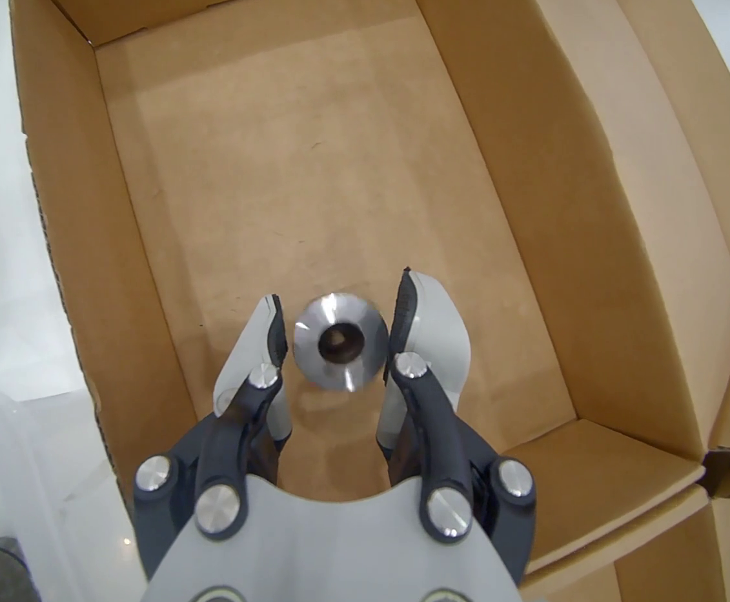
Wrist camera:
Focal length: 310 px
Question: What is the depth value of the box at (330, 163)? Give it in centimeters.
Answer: The depth is 17.4 cm.

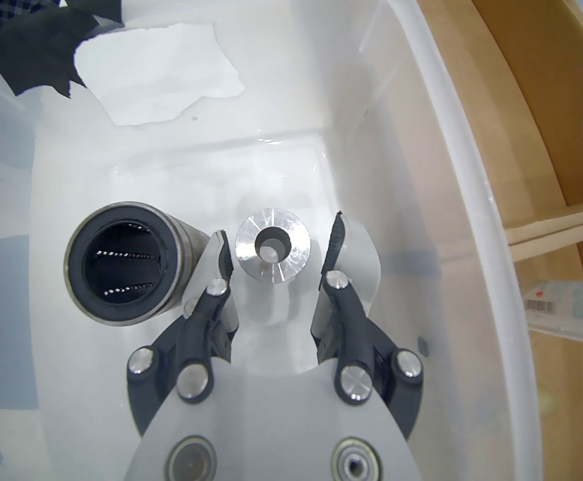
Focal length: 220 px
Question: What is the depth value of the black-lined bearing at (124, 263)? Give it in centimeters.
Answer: The depth is 10.4 cm.

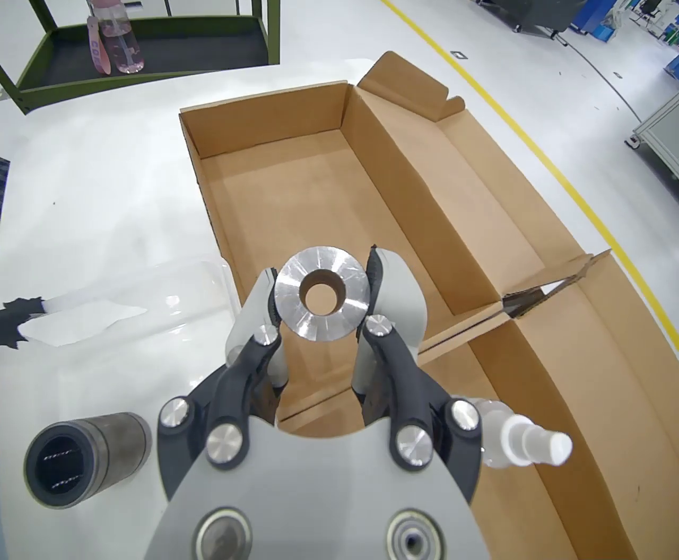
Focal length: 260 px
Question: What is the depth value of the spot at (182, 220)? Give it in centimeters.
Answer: The depth is 29.3 cm.

